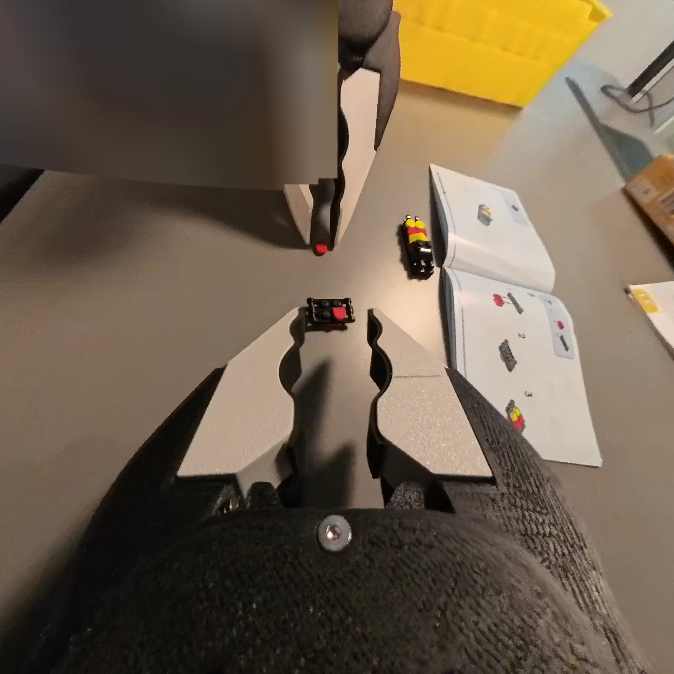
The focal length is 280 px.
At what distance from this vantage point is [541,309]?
219 mm

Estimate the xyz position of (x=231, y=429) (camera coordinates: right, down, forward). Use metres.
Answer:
(-0.028, 0.024, 0.074)

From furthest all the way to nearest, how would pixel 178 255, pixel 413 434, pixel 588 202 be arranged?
pixel 588 202, pixel 178 255, pixel 413 434

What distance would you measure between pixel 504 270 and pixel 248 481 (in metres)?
0.246

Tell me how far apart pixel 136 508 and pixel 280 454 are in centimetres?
3.0

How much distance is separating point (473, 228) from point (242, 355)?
8.82 inches

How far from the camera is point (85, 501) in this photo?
0.115 meters

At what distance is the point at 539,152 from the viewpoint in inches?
14.21

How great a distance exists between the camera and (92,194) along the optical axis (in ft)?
0.569

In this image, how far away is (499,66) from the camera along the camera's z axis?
34.8cm

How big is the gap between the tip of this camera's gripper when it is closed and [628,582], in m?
0.220

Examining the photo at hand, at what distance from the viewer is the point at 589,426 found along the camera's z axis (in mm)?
193

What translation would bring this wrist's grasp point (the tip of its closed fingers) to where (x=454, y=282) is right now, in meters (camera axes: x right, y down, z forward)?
(0.087, -0.027, 0.055)

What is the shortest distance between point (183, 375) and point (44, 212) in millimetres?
128

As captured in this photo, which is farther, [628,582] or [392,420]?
[628,582]

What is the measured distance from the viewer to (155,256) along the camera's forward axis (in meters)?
0.167

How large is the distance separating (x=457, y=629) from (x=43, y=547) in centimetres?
14.8

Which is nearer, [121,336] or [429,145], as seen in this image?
[121,336]

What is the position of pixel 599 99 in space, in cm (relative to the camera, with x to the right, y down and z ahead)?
(47.9, -43.5, 51.7)

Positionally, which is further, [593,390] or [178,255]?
[593,390]

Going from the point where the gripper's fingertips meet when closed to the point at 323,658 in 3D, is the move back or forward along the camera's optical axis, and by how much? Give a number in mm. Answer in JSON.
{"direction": "back", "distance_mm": 115}

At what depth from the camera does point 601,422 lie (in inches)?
7.86

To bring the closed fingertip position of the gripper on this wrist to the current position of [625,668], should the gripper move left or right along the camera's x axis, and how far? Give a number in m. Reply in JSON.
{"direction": "right", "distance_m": 0.040}

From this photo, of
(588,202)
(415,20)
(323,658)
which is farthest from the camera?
(588,202)

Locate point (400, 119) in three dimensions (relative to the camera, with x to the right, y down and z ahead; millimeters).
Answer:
(69, -236, 306)

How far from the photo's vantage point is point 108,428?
0.416 feet

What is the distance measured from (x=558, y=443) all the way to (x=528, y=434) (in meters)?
0.022
